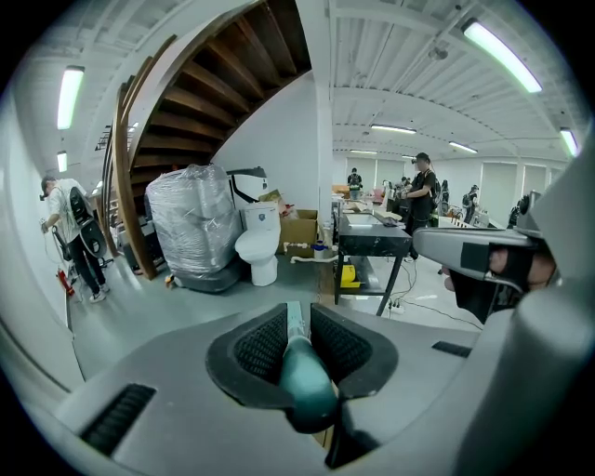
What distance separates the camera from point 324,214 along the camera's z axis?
290.9 centimetres

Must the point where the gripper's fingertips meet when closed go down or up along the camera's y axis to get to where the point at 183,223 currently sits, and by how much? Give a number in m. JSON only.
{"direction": "up", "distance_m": 0.173}

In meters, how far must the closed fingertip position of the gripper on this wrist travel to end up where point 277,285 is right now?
1.35

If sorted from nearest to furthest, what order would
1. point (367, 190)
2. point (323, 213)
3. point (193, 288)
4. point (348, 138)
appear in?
point (193, 288)
point (323, 213)
point (348, 138)
point (367, 190)

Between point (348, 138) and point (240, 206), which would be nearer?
point (240, 206)

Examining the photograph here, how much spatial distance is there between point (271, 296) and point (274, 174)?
5.694 feet

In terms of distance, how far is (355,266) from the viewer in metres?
1.48

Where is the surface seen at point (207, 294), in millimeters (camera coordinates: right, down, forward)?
(-902, 566, 1230)

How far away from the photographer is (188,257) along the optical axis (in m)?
1.07

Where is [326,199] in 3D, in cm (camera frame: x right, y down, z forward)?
(61.7, -81.3, 283.6)

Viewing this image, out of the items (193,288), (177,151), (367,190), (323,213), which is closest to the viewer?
(193,288)

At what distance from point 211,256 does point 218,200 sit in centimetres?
49.8

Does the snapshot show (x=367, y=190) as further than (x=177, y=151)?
Yes

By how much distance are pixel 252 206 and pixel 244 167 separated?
1.06 meters

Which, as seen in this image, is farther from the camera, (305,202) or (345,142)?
(345,142)

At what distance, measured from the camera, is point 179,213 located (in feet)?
3.01

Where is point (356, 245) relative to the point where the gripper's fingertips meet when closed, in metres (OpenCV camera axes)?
(0.416, 0.000, 0.850)

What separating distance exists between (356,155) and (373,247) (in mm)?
6644

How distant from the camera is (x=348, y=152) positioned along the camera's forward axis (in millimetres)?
5816

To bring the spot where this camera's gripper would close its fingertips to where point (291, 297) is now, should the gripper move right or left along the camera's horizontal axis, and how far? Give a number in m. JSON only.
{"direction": "left", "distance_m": 0.060}

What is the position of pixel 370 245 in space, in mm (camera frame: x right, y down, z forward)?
(523, 54, 936)

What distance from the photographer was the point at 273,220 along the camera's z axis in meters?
1.53

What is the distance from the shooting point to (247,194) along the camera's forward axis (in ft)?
5.49

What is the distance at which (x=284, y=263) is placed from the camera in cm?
174.8

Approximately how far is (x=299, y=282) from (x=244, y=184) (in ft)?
4.38

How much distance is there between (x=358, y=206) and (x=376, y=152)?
5.99 meters

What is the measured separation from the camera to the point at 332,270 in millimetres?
1586
